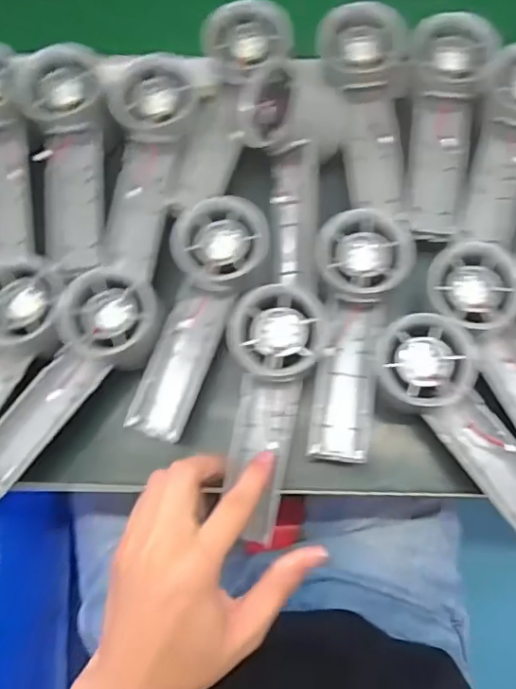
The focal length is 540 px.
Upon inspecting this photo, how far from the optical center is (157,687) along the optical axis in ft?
0.919

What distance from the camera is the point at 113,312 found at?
1.163 feet

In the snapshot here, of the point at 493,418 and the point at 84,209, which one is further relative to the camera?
the point at 84,209

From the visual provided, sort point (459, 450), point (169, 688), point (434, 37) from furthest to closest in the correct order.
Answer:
point (434, 37), point (459, 450), point (169, 688)

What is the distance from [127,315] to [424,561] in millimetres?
358

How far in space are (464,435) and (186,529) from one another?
0.183m

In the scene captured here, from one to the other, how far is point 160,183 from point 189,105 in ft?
0.192

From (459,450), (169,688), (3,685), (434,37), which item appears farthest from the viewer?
(3,685)

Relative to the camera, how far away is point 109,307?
0.355m

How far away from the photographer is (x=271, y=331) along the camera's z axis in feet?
1.114

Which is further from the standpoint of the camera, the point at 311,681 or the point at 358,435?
the point at 311,681

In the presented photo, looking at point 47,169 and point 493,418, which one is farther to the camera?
point 47,169

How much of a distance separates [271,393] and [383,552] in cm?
24.9

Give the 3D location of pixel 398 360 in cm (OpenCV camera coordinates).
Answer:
(8.9, 1.0, 33.1)

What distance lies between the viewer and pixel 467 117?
14.86 inches

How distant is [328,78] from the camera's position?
0.394 m

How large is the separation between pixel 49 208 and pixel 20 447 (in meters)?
0.166

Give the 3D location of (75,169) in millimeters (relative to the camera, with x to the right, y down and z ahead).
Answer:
(-129, -125, 397)

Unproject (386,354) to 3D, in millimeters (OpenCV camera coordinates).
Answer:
(80, 6, 327)

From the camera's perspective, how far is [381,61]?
0.378 metres

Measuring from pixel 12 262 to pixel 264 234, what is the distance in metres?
0.163

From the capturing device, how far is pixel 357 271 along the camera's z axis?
13.61 inches

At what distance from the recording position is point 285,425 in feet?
1.124
